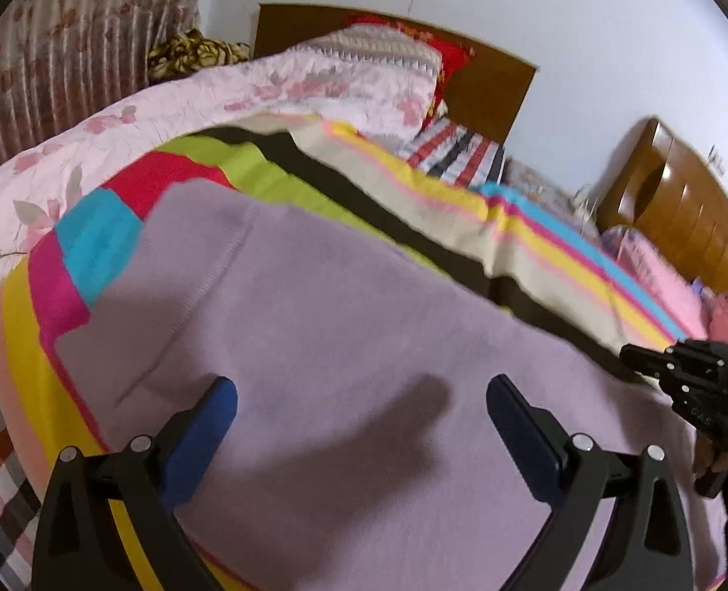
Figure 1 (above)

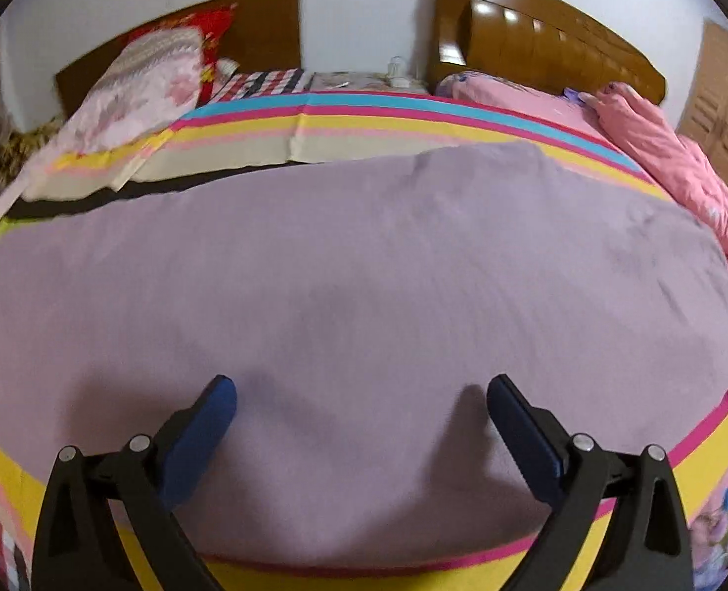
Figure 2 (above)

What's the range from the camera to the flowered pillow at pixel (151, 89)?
25.4 inches
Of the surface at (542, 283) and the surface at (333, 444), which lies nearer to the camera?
the surface at (333, 444)
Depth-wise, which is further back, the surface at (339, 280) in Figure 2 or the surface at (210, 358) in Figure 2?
the surface at (339, 280) in Figure 2
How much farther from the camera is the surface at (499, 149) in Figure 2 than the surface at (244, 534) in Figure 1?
6.0 inches
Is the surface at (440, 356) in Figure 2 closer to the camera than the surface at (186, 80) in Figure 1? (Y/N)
Y
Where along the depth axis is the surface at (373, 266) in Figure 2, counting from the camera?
5.9 inches
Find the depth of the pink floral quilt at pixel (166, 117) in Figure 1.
15.7 inches
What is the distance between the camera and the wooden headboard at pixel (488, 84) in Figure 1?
41.5 inches
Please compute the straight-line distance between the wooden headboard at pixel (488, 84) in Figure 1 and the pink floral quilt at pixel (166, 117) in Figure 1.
51.2 inches
